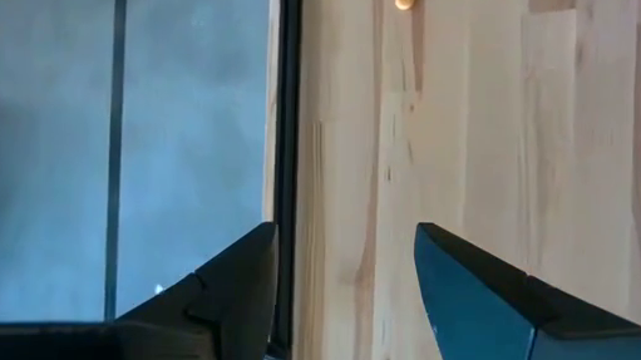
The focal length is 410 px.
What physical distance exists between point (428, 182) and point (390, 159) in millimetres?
46

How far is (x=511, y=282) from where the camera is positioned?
7.3 centimetres

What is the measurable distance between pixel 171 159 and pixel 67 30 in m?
0.933

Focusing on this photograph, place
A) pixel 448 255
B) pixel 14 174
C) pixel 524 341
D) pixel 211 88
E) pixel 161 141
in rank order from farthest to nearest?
pixel 14 174
pixel 161 141
pixel 211 88
pixel 448 255
pixel 524 341

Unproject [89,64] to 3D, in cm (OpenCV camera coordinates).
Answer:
(-108.4, -54.2, 187.4)

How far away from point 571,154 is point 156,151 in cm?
163.0

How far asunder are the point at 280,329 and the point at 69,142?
190.3 cm

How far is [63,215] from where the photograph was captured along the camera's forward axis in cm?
195.6

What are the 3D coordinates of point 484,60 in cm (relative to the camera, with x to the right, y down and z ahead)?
(16.0, -11.7, 39.4)

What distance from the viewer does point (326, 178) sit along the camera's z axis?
1.513ft

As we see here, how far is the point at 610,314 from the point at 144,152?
1857 millimetres

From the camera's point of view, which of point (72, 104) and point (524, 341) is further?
point (72, 104)

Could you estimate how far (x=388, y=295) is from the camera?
1.420 ft

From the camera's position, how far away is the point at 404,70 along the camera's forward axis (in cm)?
42.5

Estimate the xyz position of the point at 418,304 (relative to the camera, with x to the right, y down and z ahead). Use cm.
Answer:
(10.1, 12.8, 42.1)

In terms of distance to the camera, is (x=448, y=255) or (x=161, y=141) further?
(x=161, y=141)

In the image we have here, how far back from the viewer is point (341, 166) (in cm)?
45.3

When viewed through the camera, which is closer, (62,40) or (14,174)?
(62,40)

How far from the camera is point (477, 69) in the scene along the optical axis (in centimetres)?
39.7

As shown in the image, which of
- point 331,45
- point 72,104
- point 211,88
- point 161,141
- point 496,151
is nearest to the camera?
point 496,151

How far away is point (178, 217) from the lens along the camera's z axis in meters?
1.653

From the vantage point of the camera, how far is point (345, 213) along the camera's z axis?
1.484 ft

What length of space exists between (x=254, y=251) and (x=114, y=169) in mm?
1953
